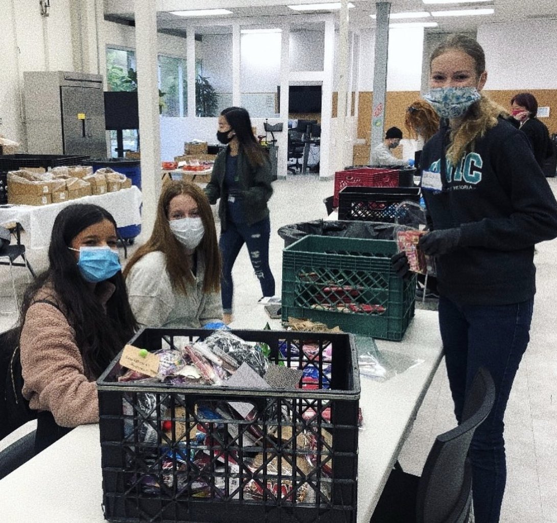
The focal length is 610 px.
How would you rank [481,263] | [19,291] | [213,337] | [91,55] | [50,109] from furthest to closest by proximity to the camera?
[91,55] > [50,109] > [19,291] > [481,263] > [213,337]

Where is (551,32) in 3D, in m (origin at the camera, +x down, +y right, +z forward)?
(-5.07, 6.06, 13.52)

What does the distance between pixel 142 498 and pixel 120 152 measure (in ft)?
32.7

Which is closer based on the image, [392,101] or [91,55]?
[91,55]

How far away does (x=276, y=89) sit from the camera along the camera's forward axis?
15430 millimetres

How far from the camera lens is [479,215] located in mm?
1665

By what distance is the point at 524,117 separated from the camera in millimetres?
5637

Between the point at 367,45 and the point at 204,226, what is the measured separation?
45.0 ft

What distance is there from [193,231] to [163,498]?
1.38 meters

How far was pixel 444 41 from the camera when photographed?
177 centimetres

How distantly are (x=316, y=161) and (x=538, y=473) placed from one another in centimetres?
1380

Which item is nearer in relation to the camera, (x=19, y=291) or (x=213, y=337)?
(x=213, y=337)

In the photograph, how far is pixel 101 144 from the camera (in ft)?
31.8

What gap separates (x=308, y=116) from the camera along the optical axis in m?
15.5

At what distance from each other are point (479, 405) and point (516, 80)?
14.5 meters

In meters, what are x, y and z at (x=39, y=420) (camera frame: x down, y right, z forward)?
(0.41, -0.62, 1.58)

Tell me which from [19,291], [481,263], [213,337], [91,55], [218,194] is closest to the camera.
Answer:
[213,337]

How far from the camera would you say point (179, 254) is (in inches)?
86.0

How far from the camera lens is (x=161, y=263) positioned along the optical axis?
2168 mm

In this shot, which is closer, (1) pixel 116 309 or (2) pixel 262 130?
(1) pixel 116 309

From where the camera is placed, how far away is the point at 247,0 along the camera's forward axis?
1134 centimetres

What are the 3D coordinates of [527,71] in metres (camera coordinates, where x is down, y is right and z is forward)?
(-4.35, 5.70, 13.94)

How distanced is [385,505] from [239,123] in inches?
120
